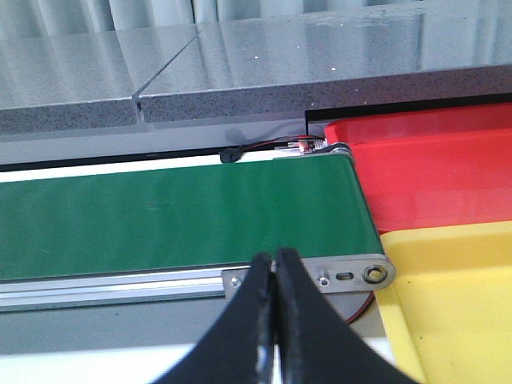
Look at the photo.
[request] With columns numbered from the right edge, is the column shift that would bring the yellow tray at column 463, row 307 to the centre positive or negative?
[reply] positive
[request] If I poke the yellow tray at column 463, row 307 on its right side, will it slide toward the centre of the photo?
[reply] yes
[request] Is the green conveyor belt at column 206, row 214 inside a full-height crop that spans from the image's left edge to the gripper?
[reply] yes
[request] From the camera's perspective, if the gripper moves sideways to knock the green conveyor belt at column 206, row 214 aside, is the gripper side closest to the green conveyor belt at column 206, row 214 its right or left?
[reply] left
